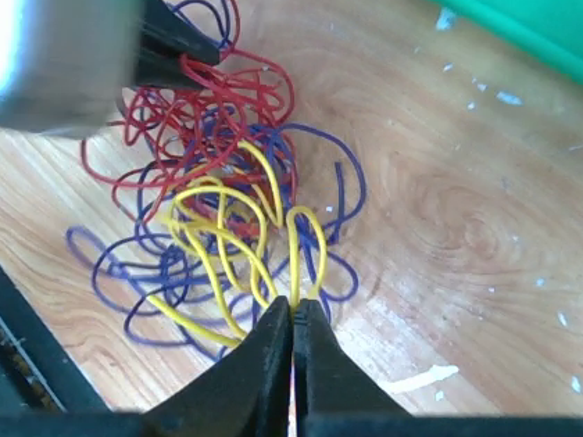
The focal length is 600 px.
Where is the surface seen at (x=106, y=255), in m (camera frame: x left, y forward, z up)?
(0.090, 0.295, -0.018)

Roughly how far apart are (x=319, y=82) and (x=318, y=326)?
15.2cm

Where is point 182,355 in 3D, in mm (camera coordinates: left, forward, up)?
(48, 265, -61)

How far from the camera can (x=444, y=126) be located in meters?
0.221

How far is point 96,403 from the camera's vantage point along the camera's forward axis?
0.297 m

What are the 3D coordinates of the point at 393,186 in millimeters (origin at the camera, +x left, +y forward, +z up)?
(-39, 227, 12)

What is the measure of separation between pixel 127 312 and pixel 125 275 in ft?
0.058

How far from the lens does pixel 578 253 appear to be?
19.2 cm

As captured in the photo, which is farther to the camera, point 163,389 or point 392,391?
point 163,389

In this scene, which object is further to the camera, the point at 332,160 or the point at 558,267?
the point at 332,160

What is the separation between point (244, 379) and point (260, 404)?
0.011 metres

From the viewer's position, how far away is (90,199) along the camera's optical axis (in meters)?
0.305

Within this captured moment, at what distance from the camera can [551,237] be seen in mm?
197

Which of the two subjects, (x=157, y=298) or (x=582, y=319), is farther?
(x=157, y=298)

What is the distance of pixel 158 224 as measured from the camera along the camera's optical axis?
281 mm

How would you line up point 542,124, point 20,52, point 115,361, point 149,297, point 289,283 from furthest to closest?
1. point 115,361
2. point 149,297
3. point 289,283
4. point 542,124
5. point 20,52

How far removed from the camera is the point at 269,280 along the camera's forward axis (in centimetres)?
24.0

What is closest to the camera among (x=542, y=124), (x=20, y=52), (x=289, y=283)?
(x=20, y=52)

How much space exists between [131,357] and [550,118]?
0.206 m

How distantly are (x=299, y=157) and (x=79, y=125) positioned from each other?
0.581 ft

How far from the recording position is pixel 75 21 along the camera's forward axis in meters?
0.065

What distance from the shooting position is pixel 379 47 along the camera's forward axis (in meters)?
0.239

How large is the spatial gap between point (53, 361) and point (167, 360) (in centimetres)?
9.3
